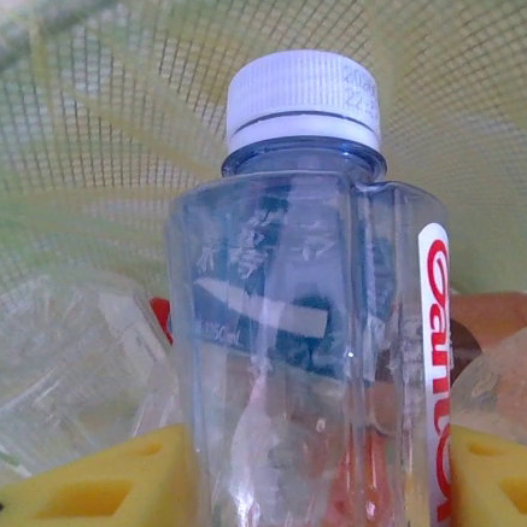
Question: sideways + vertical offset from gripper axis to the blue-labelled bottle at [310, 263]
Tell me briefly.
Answer: Correction is 1 mm left and 43 mm up.

Question: alignment move for the white cap? Tell me briefly.
Answer: The move is 2 mm left and 65 mm up.

Question: From the fingertips, how far forward (along the gripper axis) is the white cap? Tell me briefly.
Answer: Around 14 mm to go.

Question: Where along the depth axis is the blue-labelled bottle, counting from the camera? Tell me briefly.
Answer: 69 mm.

